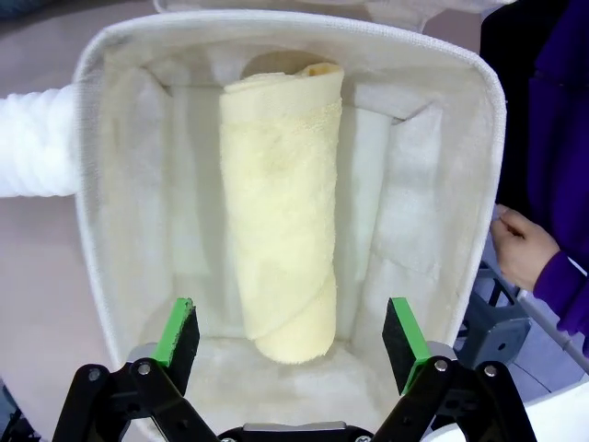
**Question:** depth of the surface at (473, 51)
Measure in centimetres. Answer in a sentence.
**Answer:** Along the camera's viewing axis, the surface at (473, 51) is 25.1 centimetres out.

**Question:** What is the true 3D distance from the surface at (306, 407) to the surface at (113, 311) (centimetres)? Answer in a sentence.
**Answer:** distance from the surface at (306, 407) to the surface at (113, 311) is roughly 18.2 centimetres

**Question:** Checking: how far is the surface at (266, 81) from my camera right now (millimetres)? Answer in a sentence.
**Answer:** The range from the camera to the surface at (266, 81) is 178 millimetres.

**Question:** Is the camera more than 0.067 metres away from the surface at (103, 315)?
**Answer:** Yes

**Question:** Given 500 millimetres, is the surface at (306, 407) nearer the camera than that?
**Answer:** Yes

